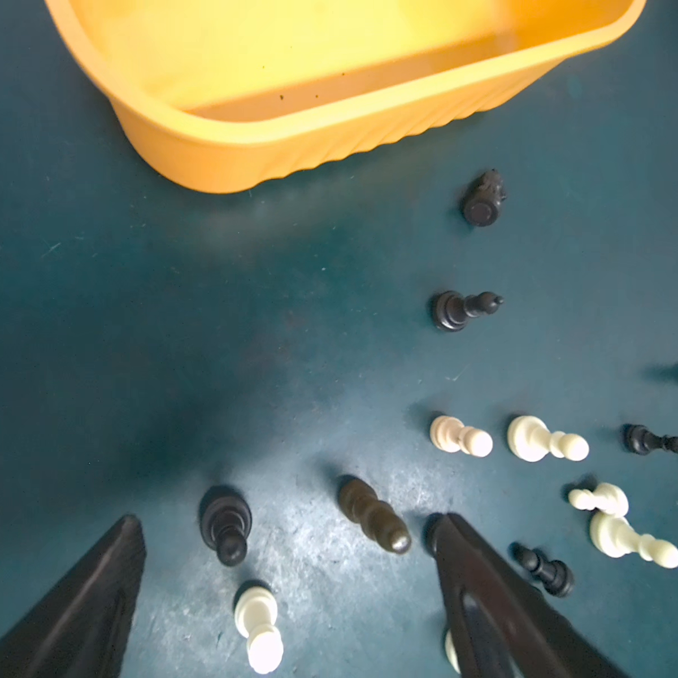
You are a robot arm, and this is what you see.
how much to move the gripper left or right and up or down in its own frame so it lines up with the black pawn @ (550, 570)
12.6 cm to the right / 9.1 cm down
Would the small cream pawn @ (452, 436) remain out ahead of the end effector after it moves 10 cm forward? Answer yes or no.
No
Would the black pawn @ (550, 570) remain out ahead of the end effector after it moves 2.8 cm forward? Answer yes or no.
Yes
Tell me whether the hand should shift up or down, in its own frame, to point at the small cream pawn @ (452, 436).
Down
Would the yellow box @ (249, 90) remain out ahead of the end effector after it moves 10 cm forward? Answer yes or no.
Yes
